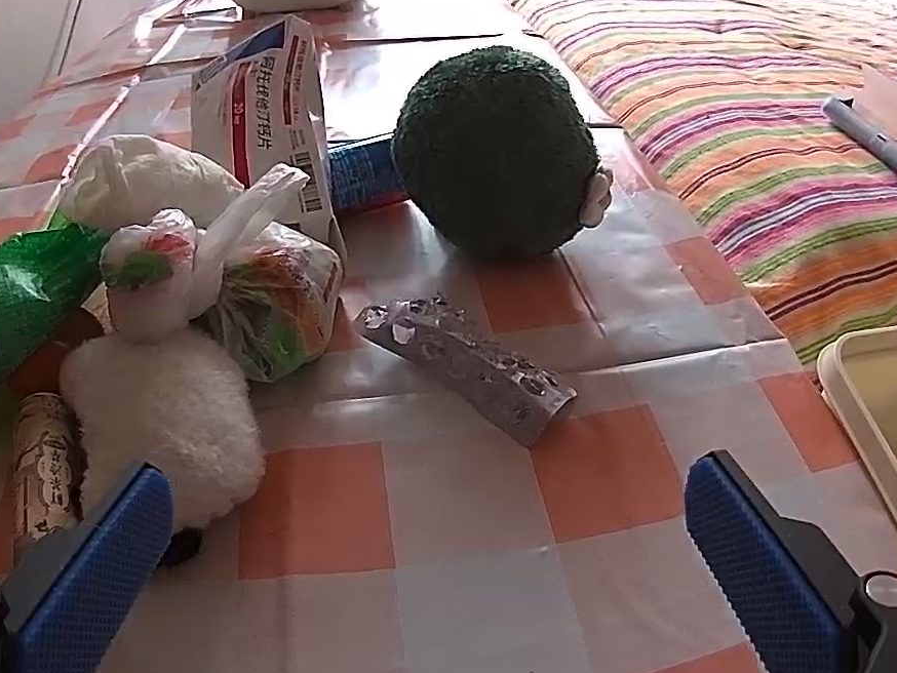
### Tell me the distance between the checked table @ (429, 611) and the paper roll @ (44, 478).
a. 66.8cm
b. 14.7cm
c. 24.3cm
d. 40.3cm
b. 14.7cm

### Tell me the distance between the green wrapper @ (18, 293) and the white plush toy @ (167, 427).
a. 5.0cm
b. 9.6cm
b. 9.6cm

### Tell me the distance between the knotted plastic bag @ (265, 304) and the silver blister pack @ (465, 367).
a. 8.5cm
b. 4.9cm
a. 8.5cm

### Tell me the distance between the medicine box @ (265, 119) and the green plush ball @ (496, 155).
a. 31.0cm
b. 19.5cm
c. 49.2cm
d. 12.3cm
d. 12.3cm

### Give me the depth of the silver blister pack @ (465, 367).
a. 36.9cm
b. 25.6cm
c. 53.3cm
b. 25.6cm

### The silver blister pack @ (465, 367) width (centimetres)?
2.7cm

